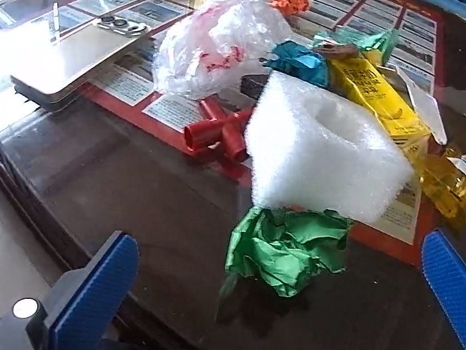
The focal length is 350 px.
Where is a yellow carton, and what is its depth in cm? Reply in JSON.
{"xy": [380, 102], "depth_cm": 30.7}
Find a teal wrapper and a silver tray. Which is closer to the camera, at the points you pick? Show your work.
Teal wrapper: pixel (299, 58), depth ~ 26.8 cm
Silver tray: pixel (78, 56), depth ~ 29.7 cm
Comparison: 26.8 < 29.7
Answer: teal wrapper
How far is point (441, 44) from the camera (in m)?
0.591
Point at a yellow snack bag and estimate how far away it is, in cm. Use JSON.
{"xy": [454, 188], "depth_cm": 21.8}
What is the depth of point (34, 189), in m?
0.196
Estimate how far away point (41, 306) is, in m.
0.062
